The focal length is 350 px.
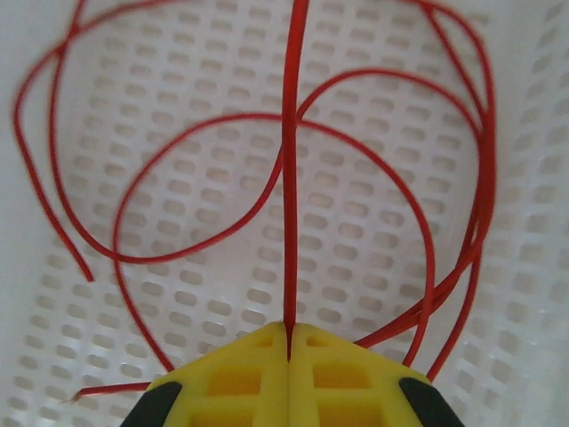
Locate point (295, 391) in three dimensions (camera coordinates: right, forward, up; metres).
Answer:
(0.002, 0.061, -0.031)

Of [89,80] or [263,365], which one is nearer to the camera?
[263,365]

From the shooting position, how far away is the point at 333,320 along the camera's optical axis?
14.8 centimetres

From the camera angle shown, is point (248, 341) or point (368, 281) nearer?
point (248, 341)

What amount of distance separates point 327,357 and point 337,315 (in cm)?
7.8

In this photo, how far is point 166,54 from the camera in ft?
0.514

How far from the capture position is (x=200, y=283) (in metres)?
0.153

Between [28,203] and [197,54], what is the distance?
0.100 meters

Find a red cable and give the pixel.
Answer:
(291,178)

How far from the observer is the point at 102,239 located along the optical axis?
156 mm

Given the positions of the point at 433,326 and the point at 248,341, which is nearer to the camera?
the point at 248,341

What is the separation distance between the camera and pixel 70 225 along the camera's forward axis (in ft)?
0.513

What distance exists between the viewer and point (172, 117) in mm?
156

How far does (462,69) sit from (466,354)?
0.377 feet

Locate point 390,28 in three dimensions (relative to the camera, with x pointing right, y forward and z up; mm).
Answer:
(46, 150, 80)

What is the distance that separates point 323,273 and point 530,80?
0.111m

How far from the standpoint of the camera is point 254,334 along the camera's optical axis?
0.084m

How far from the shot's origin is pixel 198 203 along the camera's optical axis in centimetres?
15.4
